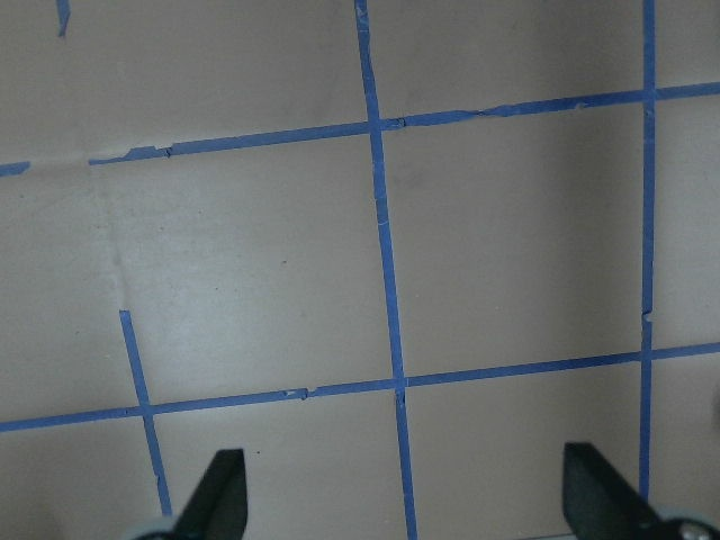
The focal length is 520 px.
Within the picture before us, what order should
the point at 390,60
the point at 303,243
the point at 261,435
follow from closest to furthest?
the point at 390,60, the point at 303,243, the point at 261,435

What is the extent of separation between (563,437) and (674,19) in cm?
39.2

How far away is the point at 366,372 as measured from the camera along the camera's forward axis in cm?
50.3

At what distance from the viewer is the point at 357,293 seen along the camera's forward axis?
1.592 ft

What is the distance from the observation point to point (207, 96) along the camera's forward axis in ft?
1.46

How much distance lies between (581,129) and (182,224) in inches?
14.22

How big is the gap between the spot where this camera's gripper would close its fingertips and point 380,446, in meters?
0.38

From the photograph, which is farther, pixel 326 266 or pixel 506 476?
pixel 506 476

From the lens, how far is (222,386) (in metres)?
0.50

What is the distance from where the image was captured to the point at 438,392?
508 mm

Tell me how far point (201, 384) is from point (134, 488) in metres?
0.14

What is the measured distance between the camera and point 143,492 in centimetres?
52.7

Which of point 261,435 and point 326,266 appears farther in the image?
point 261,435

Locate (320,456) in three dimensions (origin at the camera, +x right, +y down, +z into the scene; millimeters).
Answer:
(-42, 185, 521)

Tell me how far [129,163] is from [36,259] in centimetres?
12.6

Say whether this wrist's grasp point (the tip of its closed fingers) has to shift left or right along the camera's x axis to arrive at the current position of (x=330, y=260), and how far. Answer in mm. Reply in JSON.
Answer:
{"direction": "left", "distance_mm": 41}

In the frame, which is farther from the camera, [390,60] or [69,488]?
[69,488]

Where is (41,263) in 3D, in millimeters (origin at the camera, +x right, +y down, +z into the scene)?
(-292, -6, 475)

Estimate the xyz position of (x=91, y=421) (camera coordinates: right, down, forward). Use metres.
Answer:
(-0.264, 0.148, 0.509)

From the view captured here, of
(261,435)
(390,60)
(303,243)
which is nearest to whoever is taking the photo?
(390,60)

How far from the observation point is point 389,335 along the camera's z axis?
0.49 meters

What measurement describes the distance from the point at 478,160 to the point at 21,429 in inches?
19.94

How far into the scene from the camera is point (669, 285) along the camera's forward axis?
1.601 ft

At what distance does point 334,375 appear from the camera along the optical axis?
50.2cm

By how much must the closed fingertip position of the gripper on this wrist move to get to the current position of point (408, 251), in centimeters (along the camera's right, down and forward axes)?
(3.1, -7.5, 31.8)

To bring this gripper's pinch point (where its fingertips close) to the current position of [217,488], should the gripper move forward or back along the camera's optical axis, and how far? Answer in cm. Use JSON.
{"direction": "back", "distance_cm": 3.7}

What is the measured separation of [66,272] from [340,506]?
34.9 centimetres
